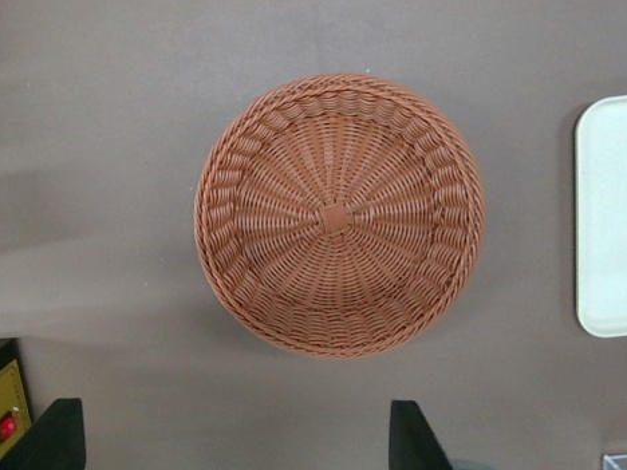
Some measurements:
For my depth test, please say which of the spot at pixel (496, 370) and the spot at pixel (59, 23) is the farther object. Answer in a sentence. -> Of the spot at pixel (496, 370) and the spot at pixel (59, 23), the camera is farther from the spot at pixel (496, 370).
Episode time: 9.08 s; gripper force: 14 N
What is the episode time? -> 9.08 s
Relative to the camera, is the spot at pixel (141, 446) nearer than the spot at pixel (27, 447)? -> no
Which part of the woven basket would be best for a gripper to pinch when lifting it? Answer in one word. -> Rim
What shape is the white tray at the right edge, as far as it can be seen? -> Rectangular with rounded corners
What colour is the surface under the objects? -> The surface is grey.
